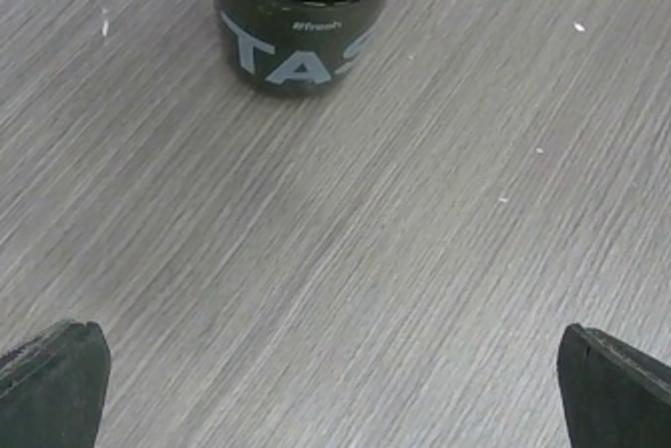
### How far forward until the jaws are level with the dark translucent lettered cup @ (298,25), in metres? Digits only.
0.172

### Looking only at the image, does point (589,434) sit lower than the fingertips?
yes

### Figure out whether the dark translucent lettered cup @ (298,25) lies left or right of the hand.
left

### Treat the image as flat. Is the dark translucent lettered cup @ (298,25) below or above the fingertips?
above

